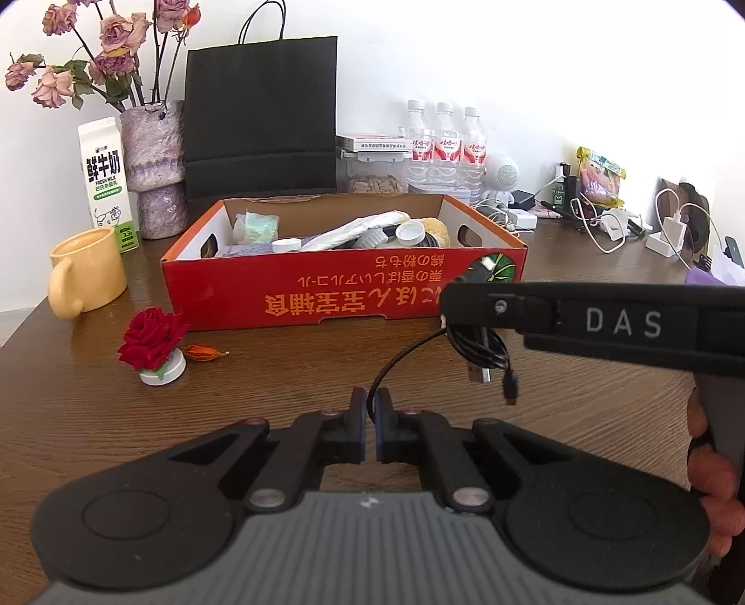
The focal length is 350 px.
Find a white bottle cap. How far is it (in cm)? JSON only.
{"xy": [296, 242], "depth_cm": 34.2}
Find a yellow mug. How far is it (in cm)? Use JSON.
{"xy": [89, 276], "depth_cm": 29.9}
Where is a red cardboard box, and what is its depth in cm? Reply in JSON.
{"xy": [215, 292], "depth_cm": 27.2}
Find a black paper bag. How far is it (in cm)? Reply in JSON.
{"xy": [260, 105], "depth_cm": 46.6}
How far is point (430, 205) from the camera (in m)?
0.496
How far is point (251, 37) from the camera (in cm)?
46.5
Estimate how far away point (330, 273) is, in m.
0.280
